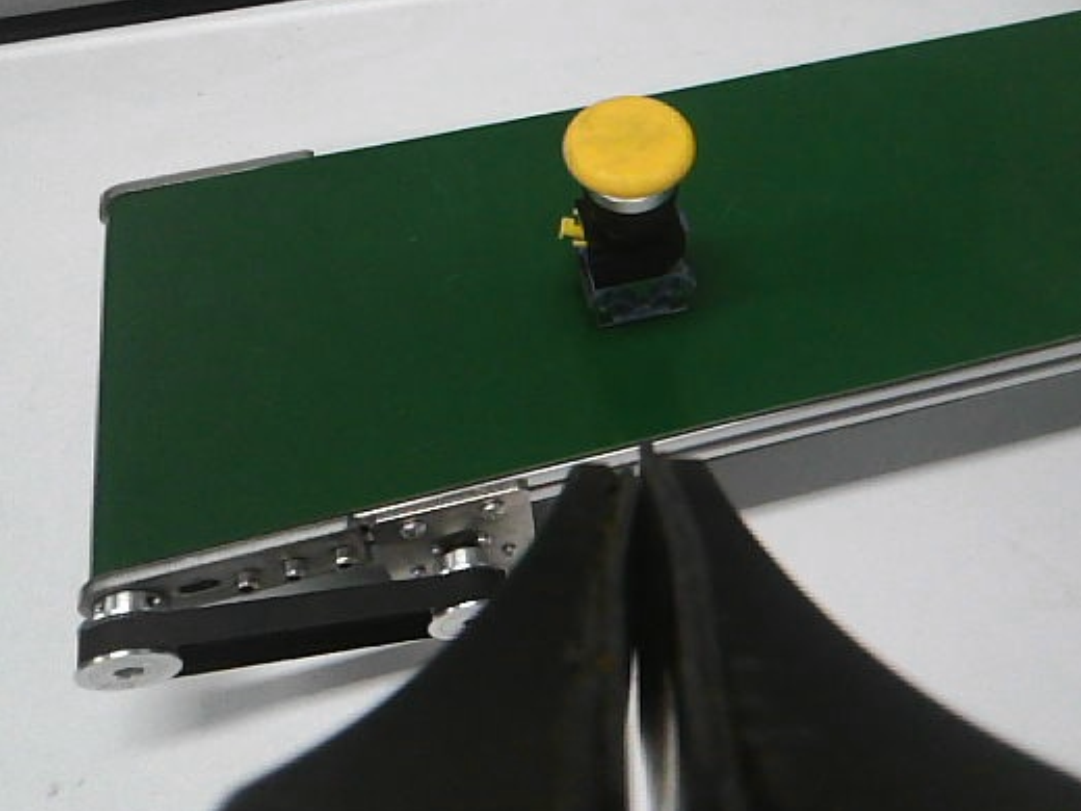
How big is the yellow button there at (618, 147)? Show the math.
Physical size: about 3.7 cm
Opposite edges: (564, 147), (695, 147)
Size in pixels = 695 - 564 = 131 px
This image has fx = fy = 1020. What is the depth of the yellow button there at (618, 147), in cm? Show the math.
Distance = focal length * physical size / size in pixels = 1020 * 3.7 / 131 = 28.8 cm
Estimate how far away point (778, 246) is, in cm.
36.5
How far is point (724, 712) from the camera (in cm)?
6.9
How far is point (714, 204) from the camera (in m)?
0.38
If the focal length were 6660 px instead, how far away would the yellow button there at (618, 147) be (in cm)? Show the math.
Distance = focal length * physical size / size in pixels = 6660 * 3.7 / 131 = 188.1 cm
